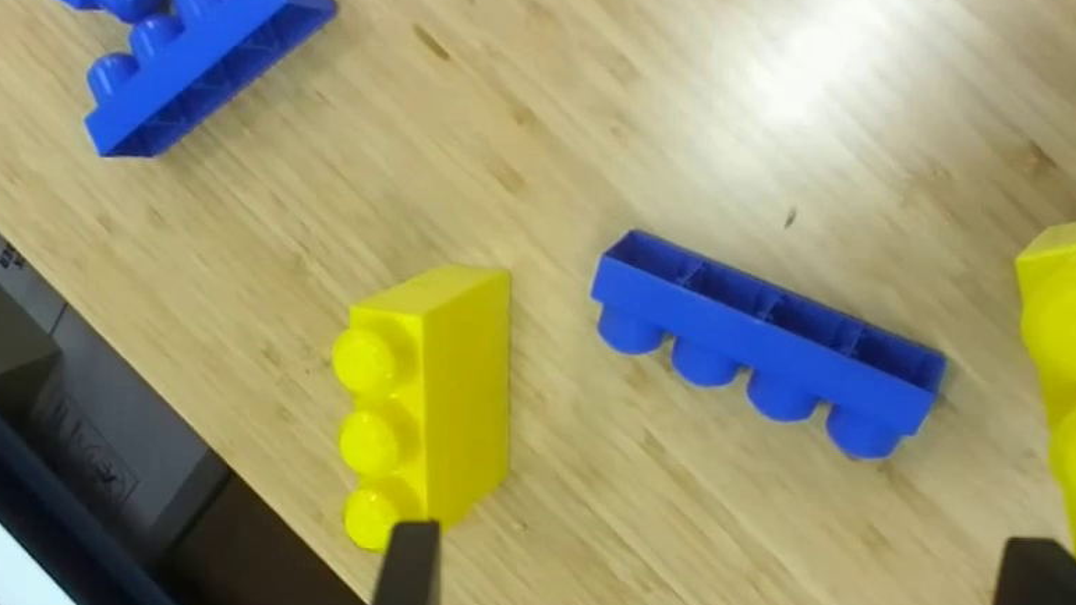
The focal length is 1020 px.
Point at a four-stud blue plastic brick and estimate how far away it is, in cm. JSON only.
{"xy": [763, 345], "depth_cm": 38.0}
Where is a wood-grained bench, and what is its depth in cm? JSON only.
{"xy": [623, 102], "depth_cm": 40.0}
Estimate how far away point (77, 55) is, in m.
0.493
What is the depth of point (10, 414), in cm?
72.1
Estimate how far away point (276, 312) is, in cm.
51.5
